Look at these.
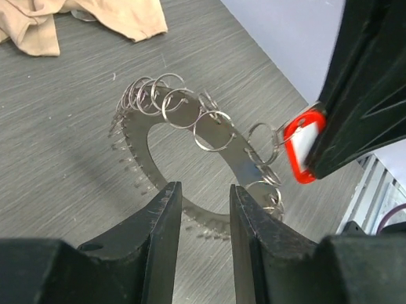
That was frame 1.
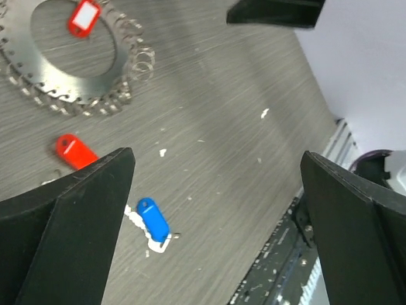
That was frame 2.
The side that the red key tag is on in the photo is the left.
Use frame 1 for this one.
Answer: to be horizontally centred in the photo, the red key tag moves left.
